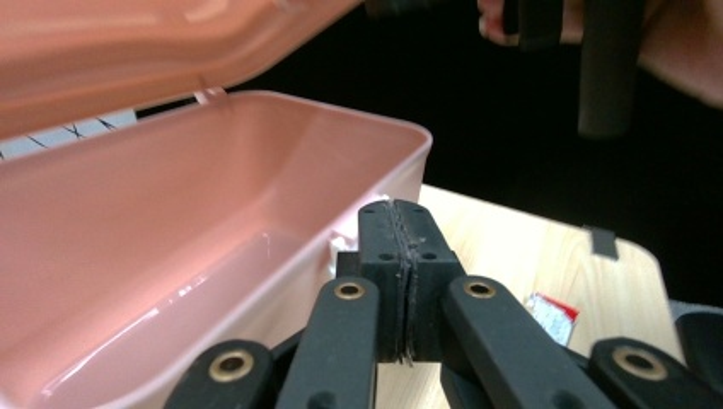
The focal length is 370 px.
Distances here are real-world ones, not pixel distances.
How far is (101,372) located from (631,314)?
373 mm

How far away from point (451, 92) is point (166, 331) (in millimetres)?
705

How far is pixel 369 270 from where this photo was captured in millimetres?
76

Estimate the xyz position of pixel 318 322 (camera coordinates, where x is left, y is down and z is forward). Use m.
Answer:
(0.007, 0.019, 0.060)

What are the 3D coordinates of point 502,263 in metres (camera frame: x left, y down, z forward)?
(-0.126, 0.053, 0.330)

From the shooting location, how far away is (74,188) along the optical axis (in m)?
0.197

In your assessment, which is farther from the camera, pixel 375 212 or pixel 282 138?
pixel 282 138

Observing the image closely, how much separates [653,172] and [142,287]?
80.2 centimetres

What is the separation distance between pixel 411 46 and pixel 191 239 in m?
0.660

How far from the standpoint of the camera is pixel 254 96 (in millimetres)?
287

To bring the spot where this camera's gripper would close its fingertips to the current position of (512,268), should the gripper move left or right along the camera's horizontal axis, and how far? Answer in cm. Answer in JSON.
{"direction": "right", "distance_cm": 12.4}

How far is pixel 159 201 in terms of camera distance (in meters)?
0.246

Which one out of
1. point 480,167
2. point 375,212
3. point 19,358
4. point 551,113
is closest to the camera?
point 375,212

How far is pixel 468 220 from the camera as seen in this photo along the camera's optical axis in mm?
386

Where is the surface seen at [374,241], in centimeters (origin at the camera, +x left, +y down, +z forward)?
(-0.3, 0.8, 8.4)

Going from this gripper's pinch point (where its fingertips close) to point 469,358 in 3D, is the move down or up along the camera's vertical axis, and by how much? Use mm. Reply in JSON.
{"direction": "down", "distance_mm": 18}

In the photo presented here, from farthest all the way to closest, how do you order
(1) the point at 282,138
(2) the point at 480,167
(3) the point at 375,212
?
(2) the point at 480,167, (1) the point at 282,138, (3) the point at 375,212

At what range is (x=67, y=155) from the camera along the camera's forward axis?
0.625 feet

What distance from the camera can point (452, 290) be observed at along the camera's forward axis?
2.72 inches

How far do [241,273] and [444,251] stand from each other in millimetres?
253

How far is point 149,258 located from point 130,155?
0.074m

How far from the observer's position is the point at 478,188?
84.9cm

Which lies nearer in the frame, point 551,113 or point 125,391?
point 125,391

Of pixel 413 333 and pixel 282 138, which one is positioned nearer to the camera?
pixel 413 333

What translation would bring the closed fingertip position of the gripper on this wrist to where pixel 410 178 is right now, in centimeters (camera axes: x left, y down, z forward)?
(-1.8, -2.2, 9.4)

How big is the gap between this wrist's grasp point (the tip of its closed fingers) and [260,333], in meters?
0.055

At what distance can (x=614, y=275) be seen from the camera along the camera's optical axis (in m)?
0.327
